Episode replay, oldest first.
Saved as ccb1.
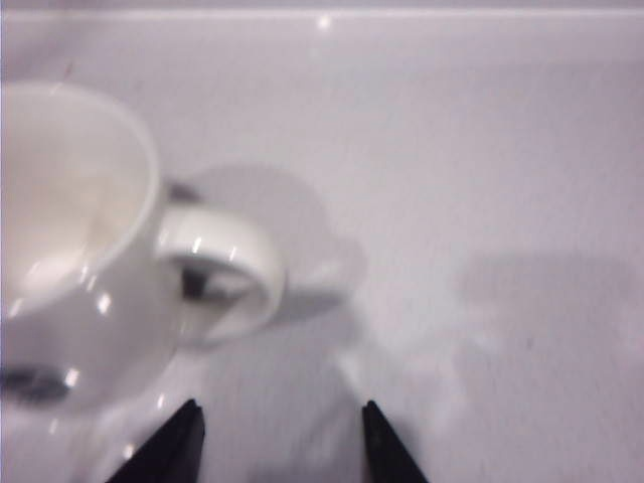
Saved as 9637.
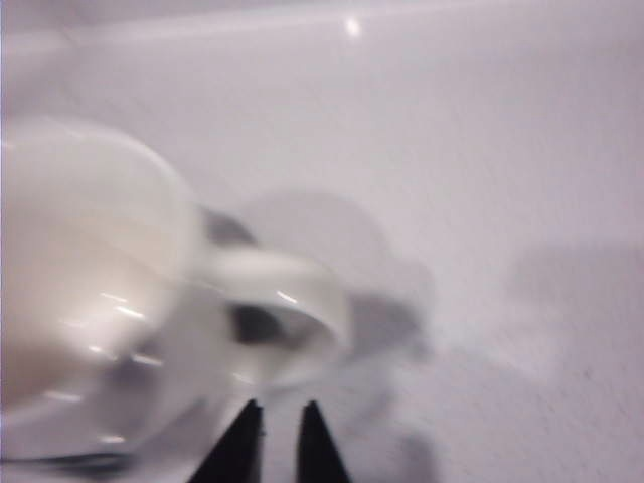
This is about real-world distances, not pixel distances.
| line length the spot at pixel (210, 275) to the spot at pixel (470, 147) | 19cm. |
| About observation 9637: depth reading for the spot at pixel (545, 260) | 21cm. |
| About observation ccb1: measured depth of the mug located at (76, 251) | 21cm. |
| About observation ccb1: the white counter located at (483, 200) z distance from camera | 27cm. |
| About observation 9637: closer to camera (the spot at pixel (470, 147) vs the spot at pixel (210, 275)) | The spot at pixel (210, 275). |
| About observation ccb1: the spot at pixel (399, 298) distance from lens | 23cm. |
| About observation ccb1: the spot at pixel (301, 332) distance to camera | 21cm. |
